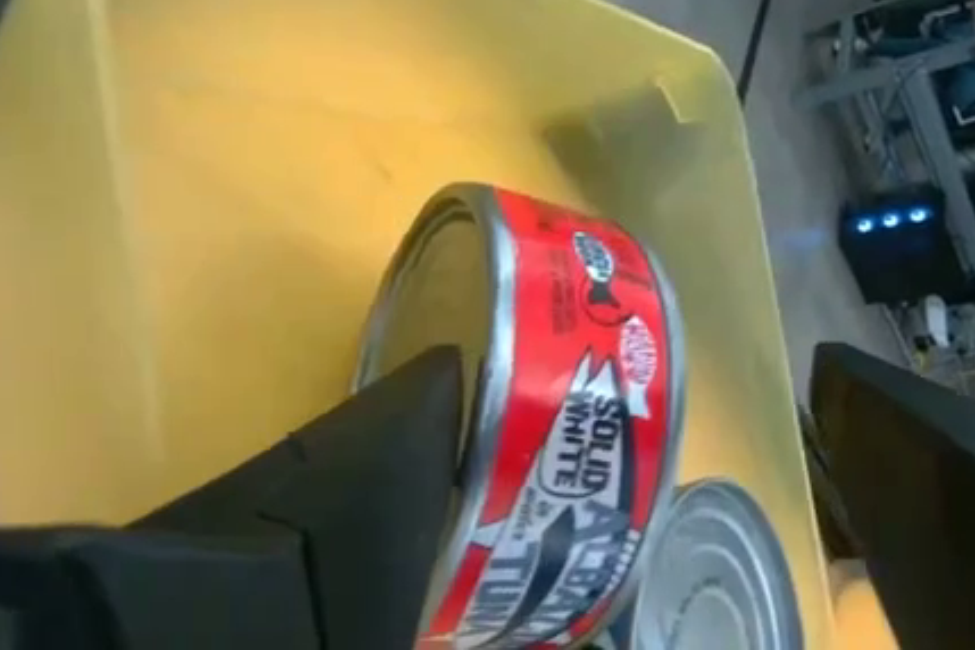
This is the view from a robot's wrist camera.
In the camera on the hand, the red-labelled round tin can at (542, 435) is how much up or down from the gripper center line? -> Down by 0.3 inches.
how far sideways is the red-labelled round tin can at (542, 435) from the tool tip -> Left by 0.6 inches.
